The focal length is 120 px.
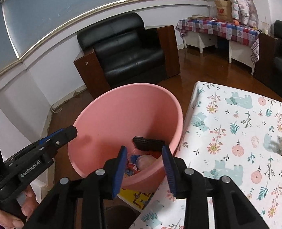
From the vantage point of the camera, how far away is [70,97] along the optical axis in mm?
1612

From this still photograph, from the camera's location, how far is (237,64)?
1.123 metres

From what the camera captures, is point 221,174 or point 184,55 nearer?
point 221,174

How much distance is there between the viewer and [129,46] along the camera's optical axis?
1229 millimetres

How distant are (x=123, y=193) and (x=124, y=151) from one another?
31.2 centimetres

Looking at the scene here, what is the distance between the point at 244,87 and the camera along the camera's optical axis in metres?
0.853

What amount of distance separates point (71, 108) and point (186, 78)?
1400 mm

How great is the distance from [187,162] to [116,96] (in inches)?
8.49

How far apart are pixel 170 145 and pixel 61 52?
1.717 m

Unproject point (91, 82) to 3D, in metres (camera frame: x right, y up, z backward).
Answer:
(-0.403, 0.262, -0.922)

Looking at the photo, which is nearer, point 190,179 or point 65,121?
point 190,179

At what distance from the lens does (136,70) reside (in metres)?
0.983

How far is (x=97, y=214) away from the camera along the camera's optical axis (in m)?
0.042

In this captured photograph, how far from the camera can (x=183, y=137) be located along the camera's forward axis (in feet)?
0.626

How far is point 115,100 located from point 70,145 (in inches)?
5.95

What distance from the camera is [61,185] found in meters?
0.059

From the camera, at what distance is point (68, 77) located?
4.771 ft

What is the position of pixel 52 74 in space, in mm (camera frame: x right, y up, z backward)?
(-1215, 555, -1307)

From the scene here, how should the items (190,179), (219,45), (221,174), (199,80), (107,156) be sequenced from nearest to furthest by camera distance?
(190,179)
(221,174)
(107,156)
(199,80)
(219,45)

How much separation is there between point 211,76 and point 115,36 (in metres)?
1.134

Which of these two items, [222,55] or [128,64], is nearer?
[128,64]

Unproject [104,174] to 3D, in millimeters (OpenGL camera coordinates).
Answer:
(-25, -40, -74)

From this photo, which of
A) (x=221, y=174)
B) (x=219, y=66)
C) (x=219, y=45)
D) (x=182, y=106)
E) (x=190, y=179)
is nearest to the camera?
(x=190, y=179)
